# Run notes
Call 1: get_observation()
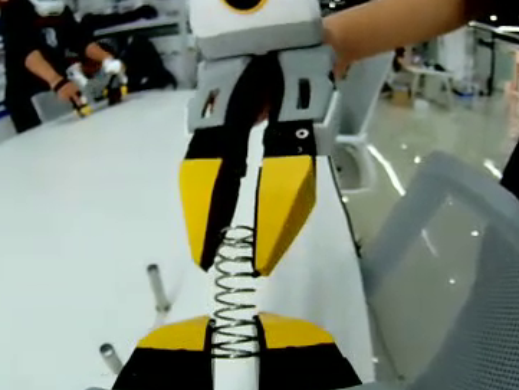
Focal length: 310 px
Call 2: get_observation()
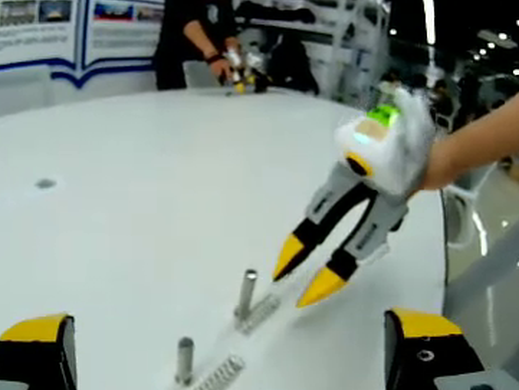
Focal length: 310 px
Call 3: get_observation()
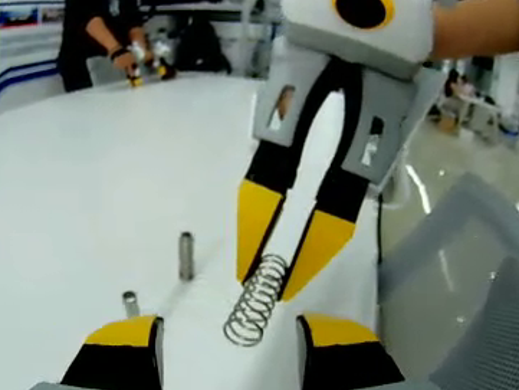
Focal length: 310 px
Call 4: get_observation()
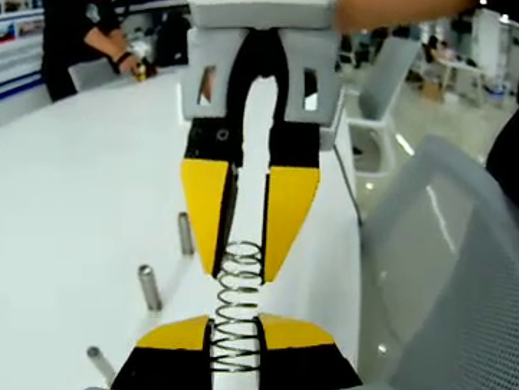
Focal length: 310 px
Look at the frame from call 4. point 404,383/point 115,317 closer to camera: point 404,383
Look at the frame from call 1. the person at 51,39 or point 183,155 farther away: the person at 51,39
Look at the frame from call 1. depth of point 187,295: 0.310 m
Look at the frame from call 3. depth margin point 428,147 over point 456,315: 2.932 m
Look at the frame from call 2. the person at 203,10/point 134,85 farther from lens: point 134,85
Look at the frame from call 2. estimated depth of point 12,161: 0.463 m
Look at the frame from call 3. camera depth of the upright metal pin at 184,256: 0.297 m
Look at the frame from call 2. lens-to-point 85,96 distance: 2.000 m
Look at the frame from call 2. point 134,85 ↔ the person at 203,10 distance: 1.290 m
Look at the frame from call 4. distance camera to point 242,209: 0.444 m
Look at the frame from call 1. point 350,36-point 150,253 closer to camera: point 350,36
